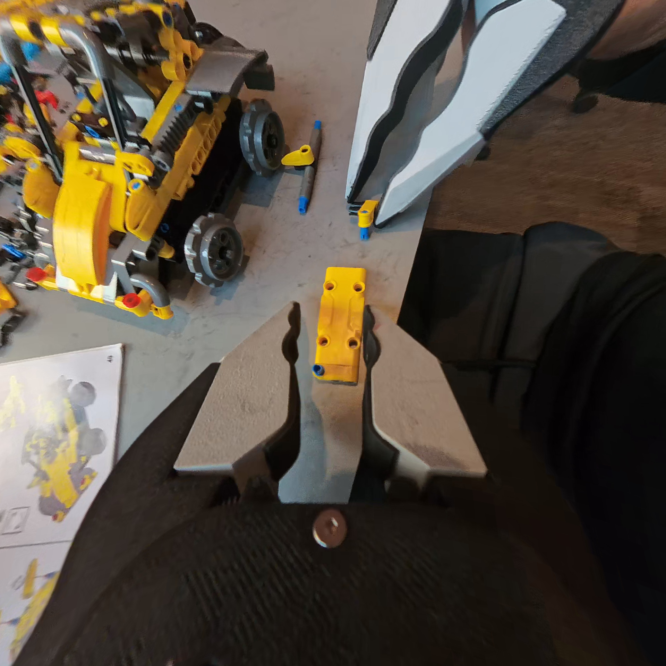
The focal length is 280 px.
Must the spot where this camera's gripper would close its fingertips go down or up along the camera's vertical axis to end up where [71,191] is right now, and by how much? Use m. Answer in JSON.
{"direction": "up", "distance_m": 0.055}

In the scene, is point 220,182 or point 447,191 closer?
point 220,182

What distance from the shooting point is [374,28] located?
0.134 m

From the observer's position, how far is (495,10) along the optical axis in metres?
0.110

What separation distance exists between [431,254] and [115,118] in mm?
269

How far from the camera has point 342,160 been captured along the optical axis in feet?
0.626

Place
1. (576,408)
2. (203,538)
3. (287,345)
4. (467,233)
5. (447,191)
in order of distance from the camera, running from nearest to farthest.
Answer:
(203,538)
(287,345)
(576,408)
(467,233)
(447,191)

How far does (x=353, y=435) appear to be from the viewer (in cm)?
14.3

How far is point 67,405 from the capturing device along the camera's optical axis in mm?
164

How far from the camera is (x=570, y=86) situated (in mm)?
1006

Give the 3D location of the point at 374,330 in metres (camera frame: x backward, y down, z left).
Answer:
(-0.110, -0.001, -0.016)

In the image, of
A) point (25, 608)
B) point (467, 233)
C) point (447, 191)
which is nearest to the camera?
point (25, 608)

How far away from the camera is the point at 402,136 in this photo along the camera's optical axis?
0.613ft

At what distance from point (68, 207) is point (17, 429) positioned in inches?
5.22

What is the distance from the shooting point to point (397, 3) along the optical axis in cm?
12.6

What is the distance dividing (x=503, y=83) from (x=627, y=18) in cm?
7.0

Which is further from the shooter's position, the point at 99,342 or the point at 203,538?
the point at 99,342

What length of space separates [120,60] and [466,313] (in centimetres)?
29.1

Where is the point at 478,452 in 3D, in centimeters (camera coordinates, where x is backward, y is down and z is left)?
(-6.6, 2.8, -3.5)

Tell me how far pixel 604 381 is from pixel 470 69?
18.5 cm

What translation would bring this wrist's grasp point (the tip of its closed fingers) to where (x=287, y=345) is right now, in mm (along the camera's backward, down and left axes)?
(49, 20, 17)

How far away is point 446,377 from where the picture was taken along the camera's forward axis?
0.289ft

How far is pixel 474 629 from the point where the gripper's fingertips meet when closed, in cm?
12.8

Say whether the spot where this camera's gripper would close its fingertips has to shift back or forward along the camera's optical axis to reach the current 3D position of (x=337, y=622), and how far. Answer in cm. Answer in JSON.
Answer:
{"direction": "back", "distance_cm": 11.2}

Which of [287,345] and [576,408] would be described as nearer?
[287,345]

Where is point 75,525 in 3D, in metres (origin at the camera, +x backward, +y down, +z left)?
(-0.142, 0.098, 0.130)

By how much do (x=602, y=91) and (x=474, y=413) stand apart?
25.5 cm
